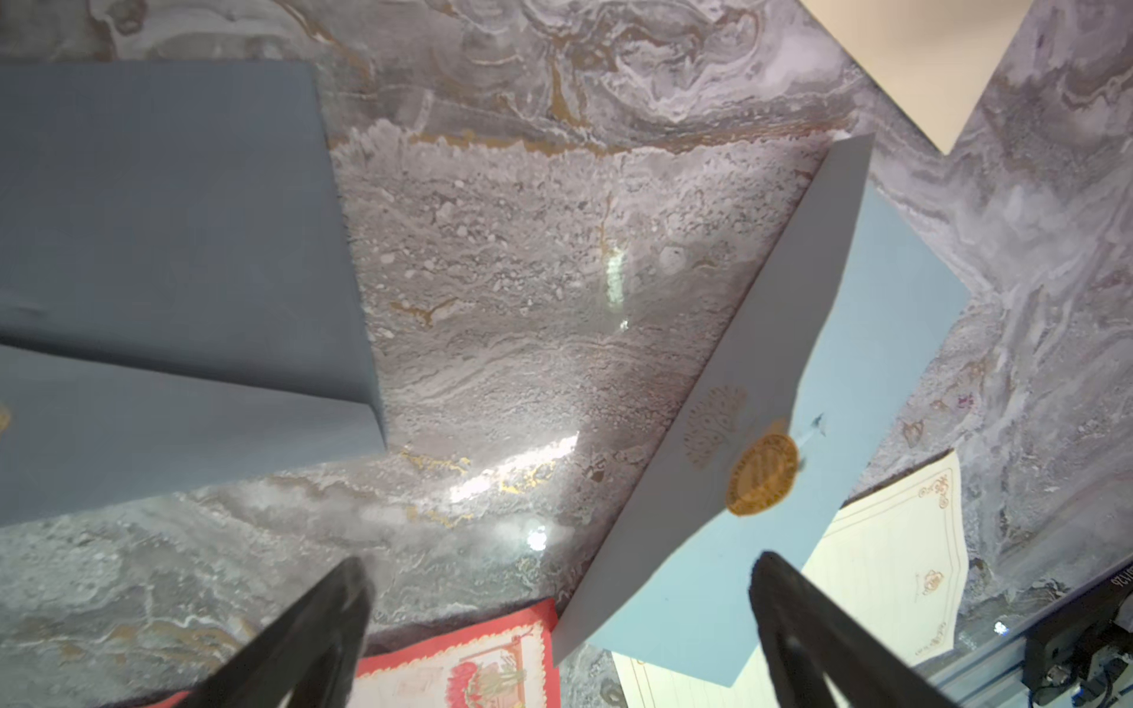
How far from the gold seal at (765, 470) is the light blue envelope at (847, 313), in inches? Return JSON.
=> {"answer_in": 4.3}
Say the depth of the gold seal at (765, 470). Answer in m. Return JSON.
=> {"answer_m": 0.107}
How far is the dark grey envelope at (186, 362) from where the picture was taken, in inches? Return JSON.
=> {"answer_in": 4.6}
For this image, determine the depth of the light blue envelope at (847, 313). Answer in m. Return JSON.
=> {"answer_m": 0.175}
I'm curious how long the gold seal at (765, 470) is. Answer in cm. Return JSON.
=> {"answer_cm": 2.4}
